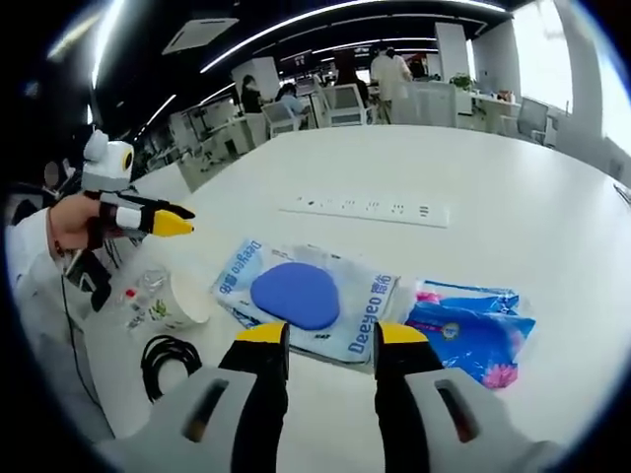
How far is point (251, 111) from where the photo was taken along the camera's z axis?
2.92 meters

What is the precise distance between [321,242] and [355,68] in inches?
116.27

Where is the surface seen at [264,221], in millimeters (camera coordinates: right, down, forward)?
(-114, -14, 368)

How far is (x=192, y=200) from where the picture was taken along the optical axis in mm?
563

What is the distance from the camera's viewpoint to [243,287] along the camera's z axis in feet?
0.79

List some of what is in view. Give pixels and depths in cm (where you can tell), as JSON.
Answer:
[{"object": "blue packet", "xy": [472, 326], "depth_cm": 13.5}, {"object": "coiled black cable", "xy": [172, 361]}, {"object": "pack", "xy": [306, 296], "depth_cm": 21.3}, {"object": "power strip", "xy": [368, 208], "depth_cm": 33.1}, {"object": "cup", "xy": [171, 304], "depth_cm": 17.8}]

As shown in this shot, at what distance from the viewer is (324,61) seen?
263.4 centimetres

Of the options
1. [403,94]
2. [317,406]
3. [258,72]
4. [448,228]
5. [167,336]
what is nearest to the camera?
[317,406]

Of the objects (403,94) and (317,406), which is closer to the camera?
(317,406)

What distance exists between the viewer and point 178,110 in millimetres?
3648

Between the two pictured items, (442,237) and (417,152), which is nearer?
(442,237)

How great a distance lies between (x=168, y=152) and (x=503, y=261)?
5.79m

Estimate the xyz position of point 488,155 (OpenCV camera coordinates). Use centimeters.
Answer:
(44.1, -20.2, 41.5)

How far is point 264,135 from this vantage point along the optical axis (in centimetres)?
316.8

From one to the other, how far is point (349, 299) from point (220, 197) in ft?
1.54

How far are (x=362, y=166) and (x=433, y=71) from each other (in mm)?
5653

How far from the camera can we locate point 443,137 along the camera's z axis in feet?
1.79

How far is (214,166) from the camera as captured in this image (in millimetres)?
3831
